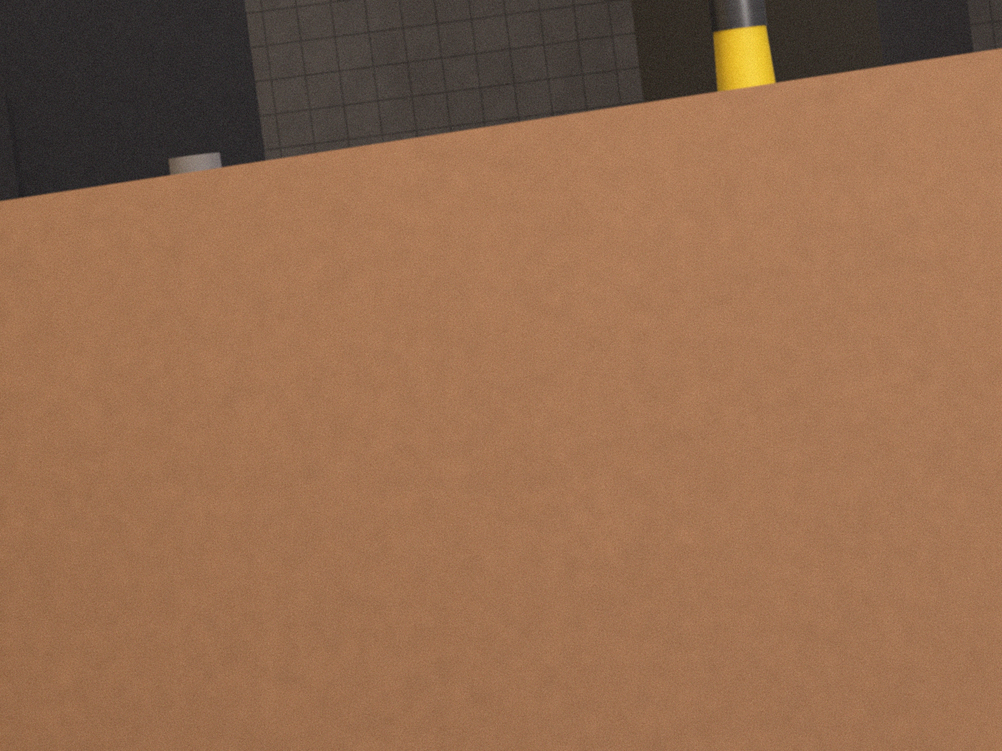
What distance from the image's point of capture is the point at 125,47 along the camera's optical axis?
2.051 meters

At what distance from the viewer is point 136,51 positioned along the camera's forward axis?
81.09 inches

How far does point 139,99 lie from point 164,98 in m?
0.027

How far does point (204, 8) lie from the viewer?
211.8 centimetres

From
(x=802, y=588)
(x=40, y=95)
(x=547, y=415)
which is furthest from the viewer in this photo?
(x=40, y=95)

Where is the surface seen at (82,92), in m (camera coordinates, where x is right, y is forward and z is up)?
(-0.297, 2.015, 0.201)

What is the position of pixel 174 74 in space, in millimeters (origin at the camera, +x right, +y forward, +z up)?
(-239, 2089, 221)

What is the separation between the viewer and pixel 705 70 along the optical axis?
3.315 metres

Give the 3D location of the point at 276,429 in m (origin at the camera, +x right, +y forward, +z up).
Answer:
(-0.097, 1.228, -0.023)

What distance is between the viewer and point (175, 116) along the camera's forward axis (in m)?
2.087

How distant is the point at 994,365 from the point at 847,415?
66 millimetres

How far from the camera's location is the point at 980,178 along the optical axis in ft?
3.182

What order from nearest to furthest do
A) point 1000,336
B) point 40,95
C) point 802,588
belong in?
1. point 1000,336
2. point 802,588
3. point 40,95

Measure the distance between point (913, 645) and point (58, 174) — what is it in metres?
1.105

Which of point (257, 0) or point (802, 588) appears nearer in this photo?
point (802, 588)

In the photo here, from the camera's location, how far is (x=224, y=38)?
213.2 centimetres

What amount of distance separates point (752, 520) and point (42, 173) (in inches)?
40.57

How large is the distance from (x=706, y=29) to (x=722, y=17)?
70.88 inches

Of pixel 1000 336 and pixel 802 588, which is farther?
pixel 802 588

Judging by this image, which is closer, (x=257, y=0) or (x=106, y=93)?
(x=106, y=93)

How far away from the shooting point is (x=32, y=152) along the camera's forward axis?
6.481ft

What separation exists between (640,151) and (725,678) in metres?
0.202

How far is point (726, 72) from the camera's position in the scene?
5.000 ft
